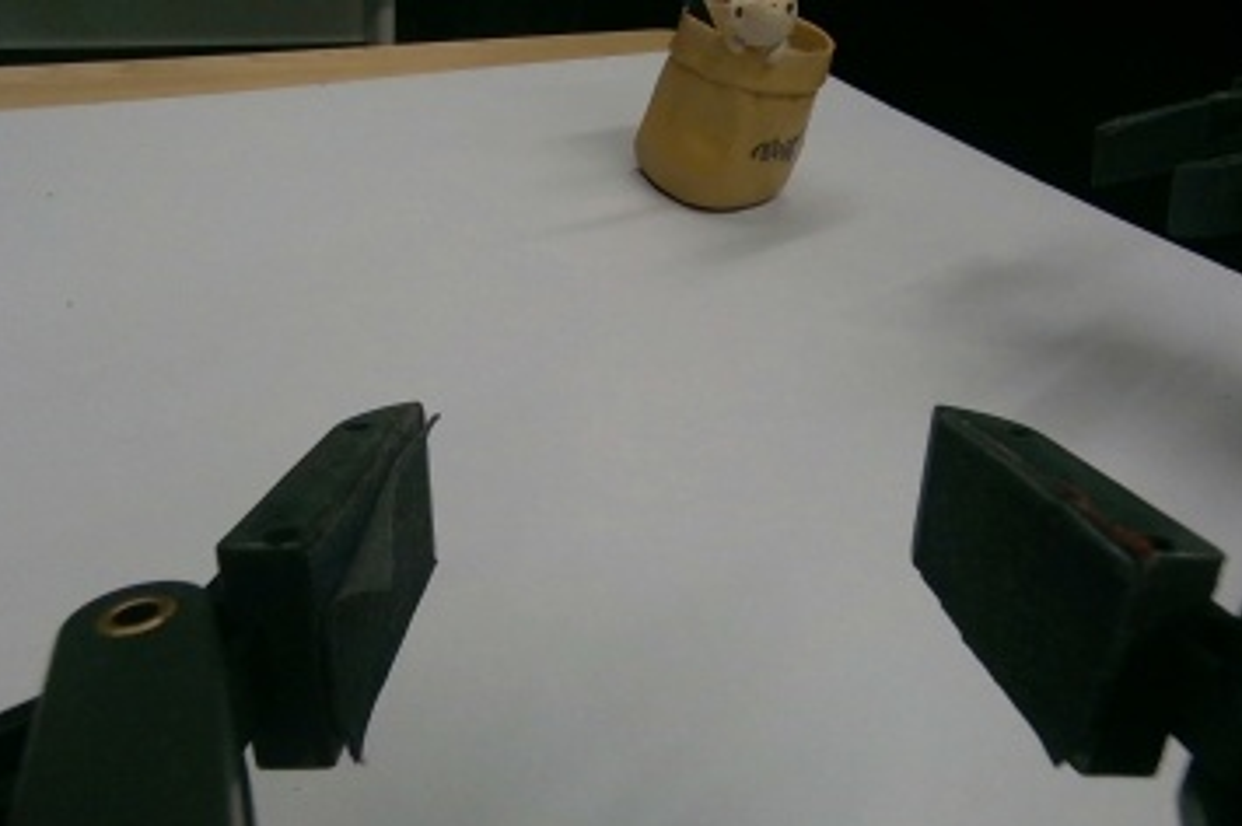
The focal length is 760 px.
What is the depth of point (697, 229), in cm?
36.8
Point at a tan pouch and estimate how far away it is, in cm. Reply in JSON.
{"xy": [718, 145], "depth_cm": 35.6}
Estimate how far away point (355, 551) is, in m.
0.074
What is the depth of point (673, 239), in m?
0.355
